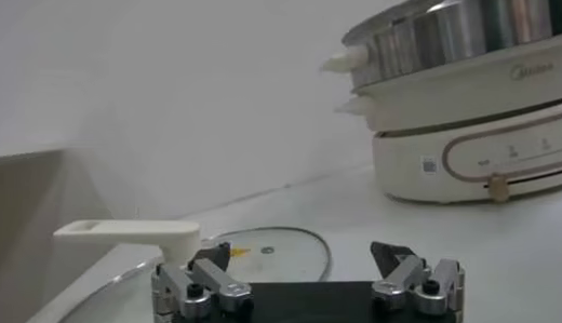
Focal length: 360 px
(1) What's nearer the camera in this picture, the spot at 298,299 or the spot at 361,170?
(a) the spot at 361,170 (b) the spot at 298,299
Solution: (b)
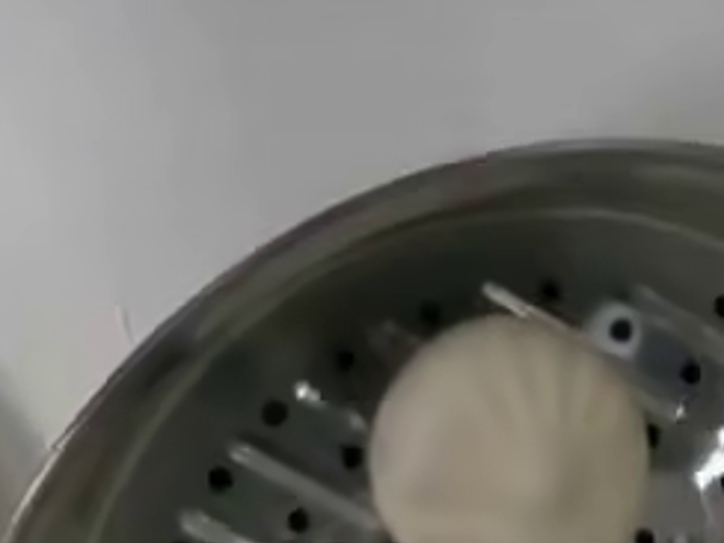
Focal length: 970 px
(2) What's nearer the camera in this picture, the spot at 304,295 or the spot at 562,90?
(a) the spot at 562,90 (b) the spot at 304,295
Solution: (b)
